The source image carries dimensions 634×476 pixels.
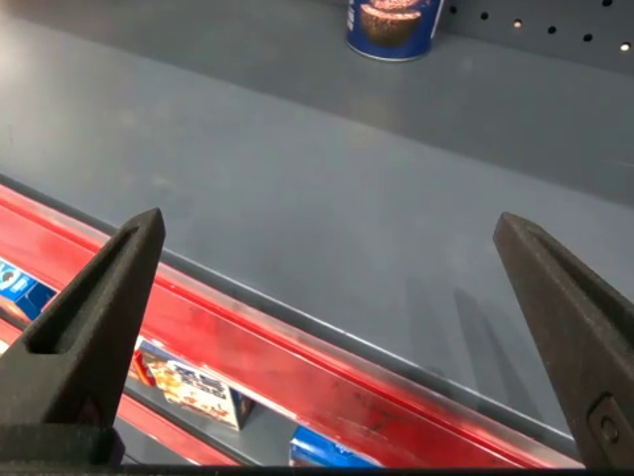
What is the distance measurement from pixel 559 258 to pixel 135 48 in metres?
0.296

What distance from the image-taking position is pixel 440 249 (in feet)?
0.627

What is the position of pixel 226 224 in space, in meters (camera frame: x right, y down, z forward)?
(-0.041, -0.006, 0.196)

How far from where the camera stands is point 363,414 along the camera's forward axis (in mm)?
161

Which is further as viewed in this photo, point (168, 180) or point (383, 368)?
point (168, 180)

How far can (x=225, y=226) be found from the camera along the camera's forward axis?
19.6cm

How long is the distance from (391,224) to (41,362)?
0.154m

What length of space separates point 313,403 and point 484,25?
30.2 cm

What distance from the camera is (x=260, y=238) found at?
192 millimetres

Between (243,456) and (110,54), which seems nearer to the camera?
(110,54)

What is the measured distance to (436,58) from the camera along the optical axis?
28.8cm

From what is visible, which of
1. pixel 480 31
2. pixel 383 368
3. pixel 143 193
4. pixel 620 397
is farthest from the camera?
pixel 480 31

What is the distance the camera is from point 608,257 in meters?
0.192

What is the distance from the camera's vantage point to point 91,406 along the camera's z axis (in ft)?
0.245

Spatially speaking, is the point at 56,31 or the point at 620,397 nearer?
the point at 620,397

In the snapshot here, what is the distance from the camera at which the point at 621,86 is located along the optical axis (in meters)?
0.275

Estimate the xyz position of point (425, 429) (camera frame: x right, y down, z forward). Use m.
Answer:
(0.038, 0.067, 0.152)

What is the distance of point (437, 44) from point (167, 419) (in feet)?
1.604

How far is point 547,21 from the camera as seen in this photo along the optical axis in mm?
314

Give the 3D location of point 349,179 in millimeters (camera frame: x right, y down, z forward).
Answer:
(16, -29, 217)

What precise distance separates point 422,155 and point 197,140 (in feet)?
0.395

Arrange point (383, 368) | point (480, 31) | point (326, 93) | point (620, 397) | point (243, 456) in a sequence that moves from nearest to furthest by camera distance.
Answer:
1. point (620, 397)
2. point (383, 368)
3. point (326, 93)
4. point (480, 31)
5. point (243, 456)

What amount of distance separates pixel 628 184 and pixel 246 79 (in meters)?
0.219
